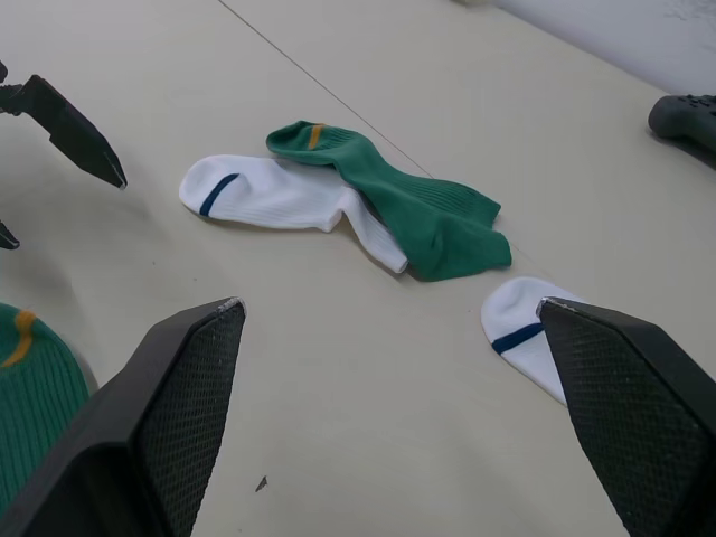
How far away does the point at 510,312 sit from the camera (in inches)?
11.14

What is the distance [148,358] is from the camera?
6.8cm

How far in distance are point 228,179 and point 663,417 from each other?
0.990 feet

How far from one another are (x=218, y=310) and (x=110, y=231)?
245 mm

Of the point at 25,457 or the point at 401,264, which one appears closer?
the point at 25,457

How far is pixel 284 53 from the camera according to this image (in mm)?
507

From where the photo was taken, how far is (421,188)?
0.34 m

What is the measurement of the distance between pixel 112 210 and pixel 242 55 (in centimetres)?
27.6

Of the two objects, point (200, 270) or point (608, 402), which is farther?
point (200, 270)

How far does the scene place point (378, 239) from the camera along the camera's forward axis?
0.30m

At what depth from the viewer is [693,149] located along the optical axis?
0.48 meters

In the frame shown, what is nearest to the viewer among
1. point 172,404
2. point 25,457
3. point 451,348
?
point 172,404

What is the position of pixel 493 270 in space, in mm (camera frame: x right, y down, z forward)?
(97, 3, 318)

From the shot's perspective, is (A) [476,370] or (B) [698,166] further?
(B) [698,166]

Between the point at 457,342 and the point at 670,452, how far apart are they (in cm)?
21.2

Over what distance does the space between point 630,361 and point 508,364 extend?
0.21 m

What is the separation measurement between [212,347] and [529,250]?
12.08 inches

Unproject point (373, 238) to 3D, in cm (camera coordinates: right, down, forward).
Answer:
(0.9, -1.9, 29.9)

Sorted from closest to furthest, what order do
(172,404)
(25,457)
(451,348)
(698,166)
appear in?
(172,404) → (25,457) → (451,348) → (698,166)

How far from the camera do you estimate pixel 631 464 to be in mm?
70

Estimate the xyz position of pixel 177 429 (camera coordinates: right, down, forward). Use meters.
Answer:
(-0.027, 0.024, 0.065)

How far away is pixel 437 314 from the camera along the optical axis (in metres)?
0.28

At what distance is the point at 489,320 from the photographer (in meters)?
0.28
